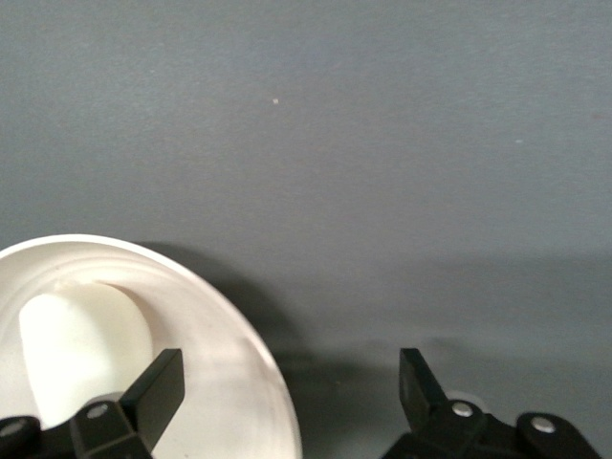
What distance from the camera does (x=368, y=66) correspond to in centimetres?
16.4

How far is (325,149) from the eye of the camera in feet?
0.56

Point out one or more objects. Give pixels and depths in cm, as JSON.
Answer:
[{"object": "bun", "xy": [76, 354], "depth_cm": 15.3}]

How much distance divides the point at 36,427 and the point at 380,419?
0.14m

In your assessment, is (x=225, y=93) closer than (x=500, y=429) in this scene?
No

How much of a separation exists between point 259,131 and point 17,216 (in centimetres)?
14.1

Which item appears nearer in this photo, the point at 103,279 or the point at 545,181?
the point at 545,181

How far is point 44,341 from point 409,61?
195 mm

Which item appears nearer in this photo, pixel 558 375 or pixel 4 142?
pixel 558 375

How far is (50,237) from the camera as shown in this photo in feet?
0.53

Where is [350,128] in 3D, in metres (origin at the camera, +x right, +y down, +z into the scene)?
(0.019, -0.047, 0.168)

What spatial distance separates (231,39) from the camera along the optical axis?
0.17m

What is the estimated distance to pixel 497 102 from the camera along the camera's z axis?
0.521ft

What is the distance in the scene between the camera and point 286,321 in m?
0.18

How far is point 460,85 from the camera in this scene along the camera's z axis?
16.0 cm

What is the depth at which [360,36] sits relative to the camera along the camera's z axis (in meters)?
0.16

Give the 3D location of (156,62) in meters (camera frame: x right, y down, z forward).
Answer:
(-0.073, -0.081, 0.176)

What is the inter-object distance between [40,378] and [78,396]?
1.7 cm
